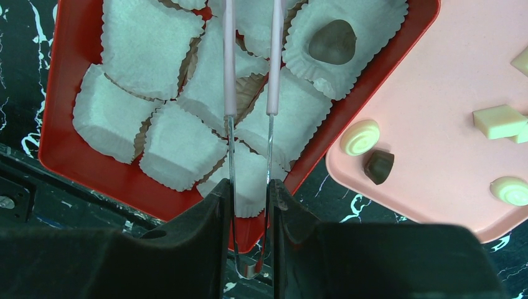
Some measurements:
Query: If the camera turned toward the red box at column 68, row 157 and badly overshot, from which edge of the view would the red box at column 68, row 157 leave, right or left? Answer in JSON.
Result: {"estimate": "right"}
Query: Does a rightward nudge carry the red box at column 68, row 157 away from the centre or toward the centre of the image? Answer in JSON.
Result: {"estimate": "toward the centre"}
